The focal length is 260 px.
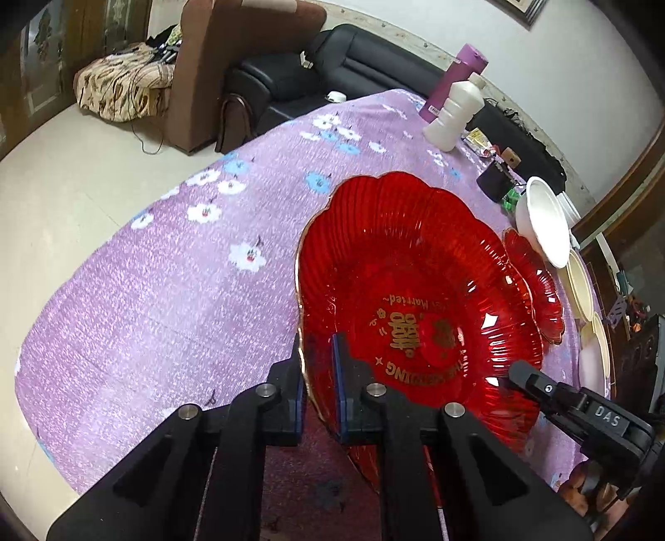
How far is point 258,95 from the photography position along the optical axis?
3.117 feet

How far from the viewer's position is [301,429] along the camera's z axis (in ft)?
0.216

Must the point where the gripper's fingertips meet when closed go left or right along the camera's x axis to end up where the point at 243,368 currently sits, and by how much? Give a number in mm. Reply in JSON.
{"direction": "left", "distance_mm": 36}

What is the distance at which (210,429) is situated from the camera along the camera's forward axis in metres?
0.061

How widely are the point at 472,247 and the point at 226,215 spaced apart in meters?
0.180

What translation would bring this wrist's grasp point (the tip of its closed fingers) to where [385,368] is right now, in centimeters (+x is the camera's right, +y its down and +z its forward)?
(3.8, 2.0, 0.8)

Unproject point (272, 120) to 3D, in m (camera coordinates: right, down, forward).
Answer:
(-0.219, -0.695, 1.008)

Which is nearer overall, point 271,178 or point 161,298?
point 161,298

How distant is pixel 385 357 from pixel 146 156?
1.572 m

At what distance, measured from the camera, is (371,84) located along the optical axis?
3.725 feet

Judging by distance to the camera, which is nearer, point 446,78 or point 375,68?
point 446,78

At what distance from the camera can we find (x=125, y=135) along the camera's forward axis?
1113mm

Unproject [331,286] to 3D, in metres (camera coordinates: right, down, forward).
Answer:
(0.006, 0.007, 0.140)

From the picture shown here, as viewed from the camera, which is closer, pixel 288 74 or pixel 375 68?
pixel 288 74

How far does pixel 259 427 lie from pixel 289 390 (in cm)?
1.8

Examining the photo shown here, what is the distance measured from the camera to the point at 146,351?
96 millimetres

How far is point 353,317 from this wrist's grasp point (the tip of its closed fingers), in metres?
0.028

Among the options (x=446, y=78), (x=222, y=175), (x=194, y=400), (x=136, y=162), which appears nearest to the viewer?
(x=194, y=400)

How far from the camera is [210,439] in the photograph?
0.060 metres

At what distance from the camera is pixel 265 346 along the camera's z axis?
0.122m

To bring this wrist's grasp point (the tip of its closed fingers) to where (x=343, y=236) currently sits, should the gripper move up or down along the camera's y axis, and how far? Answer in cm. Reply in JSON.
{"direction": "up", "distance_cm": 5.6}

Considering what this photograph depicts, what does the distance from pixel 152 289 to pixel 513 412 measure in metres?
0.236

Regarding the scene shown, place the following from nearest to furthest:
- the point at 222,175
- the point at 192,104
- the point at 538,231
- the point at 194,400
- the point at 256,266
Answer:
the point at 194,400, the point at 256,266, the point at 222,175, the point at 538,231, the point at 192,104

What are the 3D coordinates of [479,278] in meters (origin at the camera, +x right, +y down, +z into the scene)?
(0.125, 0.004, 0.174)

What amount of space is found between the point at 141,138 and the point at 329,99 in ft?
3.828

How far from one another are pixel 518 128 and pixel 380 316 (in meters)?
1.736

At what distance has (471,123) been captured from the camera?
108.3 cm
